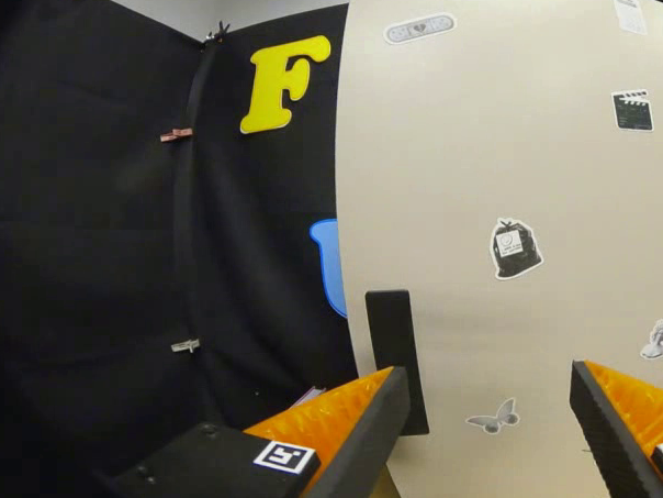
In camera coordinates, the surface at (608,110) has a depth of 212 mm.
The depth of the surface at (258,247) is 966 mm.
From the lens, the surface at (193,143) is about 995 mm away.
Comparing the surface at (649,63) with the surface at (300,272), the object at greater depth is the surface at (300,272).
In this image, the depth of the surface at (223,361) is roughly 1028 mm.
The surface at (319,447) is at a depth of 96 mm.
